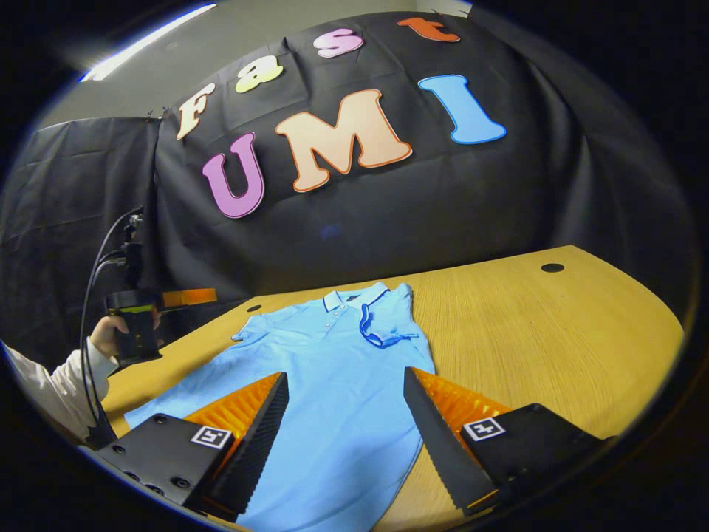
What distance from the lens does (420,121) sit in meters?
0.511

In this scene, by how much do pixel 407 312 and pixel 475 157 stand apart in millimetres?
485

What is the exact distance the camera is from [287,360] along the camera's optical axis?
1.112 feet

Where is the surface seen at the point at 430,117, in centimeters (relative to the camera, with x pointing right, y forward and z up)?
(21.1, 50.0, 45.8)

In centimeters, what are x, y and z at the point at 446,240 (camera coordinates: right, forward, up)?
(24.8, 60.1, 7.9)

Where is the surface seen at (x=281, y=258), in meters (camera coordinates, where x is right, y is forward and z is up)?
(-0.235, 0.741, 0.027)

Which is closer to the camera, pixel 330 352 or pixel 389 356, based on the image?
pixel 389 356

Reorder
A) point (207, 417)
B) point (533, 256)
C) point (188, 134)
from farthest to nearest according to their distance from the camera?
point (188, 134)
point (533, 256)
point (207, 417)

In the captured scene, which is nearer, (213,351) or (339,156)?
(213,351)

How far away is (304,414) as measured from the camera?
0.213m

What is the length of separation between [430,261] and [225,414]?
2.051 ft

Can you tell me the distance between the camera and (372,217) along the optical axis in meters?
0.633

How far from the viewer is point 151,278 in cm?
73.5

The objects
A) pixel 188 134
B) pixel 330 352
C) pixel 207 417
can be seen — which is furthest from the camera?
pixel 188 134

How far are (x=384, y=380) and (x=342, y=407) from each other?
2.46 inches

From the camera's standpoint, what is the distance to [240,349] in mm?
401

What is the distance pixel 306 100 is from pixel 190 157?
1.775 feet

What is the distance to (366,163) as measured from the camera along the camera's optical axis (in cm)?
58.8

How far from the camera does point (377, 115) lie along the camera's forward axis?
1.758ft

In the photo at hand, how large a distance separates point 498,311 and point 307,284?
22.85 inches

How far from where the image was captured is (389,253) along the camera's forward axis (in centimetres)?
65.6

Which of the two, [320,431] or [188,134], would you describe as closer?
[320,431]

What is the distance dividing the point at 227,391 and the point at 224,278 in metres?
0.659
